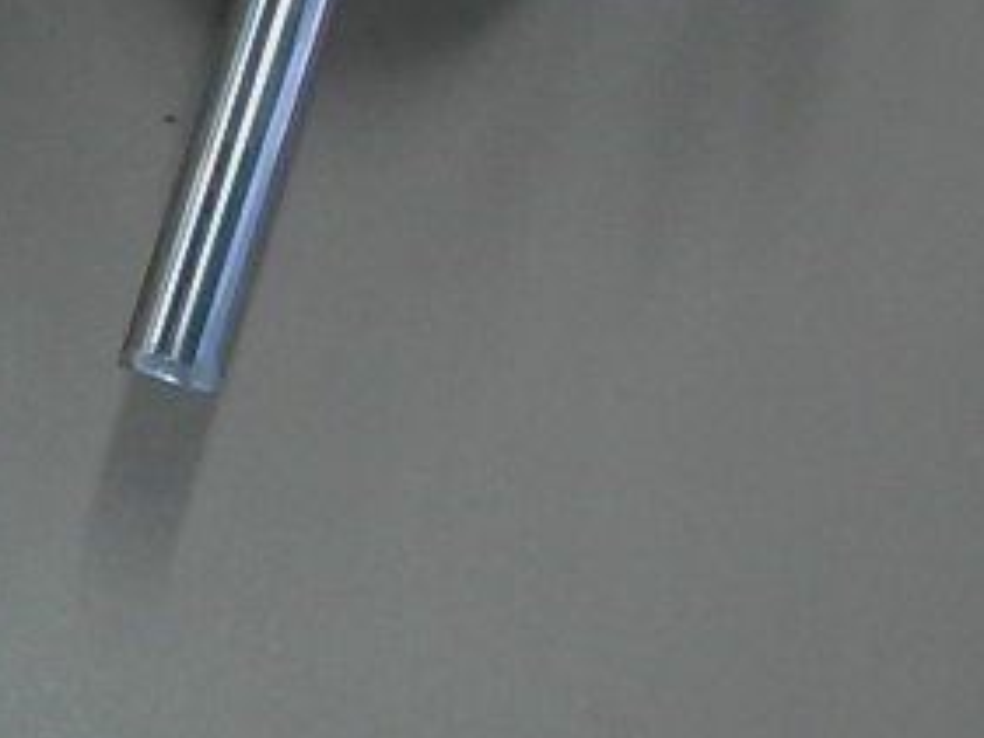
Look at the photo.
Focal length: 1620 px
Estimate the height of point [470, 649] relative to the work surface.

approximately 0.000 metres

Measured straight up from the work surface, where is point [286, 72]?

approximately 0.050 metres

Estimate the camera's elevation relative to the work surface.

approximately 0.334 metres

